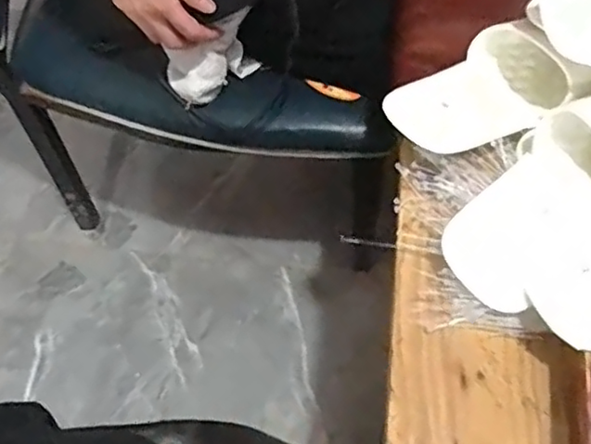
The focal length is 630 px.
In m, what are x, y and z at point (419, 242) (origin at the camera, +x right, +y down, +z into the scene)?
(0.091, 0.015, 0.462)

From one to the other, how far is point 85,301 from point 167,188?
248 millimetres

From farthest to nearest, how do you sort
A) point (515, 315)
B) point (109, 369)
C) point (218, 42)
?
1. point (109, 369)
2. point (218, 42)
3. point (515, 315)

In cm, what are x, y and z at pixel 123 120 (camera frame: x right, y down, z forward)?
(-21.7, -12.9, 79.0)

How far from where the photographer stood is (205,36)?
64.6 centimetres

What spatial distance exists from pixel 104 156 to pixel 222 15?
619 millimetres

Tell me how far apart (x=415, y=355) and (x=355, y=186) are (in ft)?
2.17

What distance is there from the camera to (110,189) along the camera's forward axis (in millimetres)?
1175

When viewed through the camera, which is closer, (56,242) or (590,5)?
(590,5)

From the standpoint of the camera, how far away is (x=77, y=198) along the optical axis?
1046 millimetres

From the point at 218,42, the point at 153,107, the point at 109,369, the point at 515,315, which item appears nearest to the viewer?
the point at 515,315

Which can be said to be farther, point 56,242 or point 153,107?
point 56,242

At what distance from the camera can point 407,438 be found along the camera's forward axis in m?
0.40

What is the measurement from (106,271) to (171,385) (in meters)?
0.23

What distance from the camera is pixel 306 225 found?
1.11 m

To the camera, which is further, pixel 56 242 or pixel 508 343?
pixel 56 242

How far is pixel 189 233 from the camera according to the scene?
1.16 metres

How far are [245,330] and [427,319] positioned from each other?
0.66 m

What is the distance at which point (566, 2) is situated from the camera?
44.0 cm

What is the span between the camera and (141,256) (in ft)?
3.72

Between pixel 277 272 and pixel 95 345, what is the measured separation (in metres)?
0.33

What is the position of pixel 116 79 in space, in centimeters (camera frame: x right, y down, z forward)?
(-22.6, -18.0, 78.4)

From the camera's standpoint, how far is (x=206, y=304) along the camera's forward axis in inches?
42.91
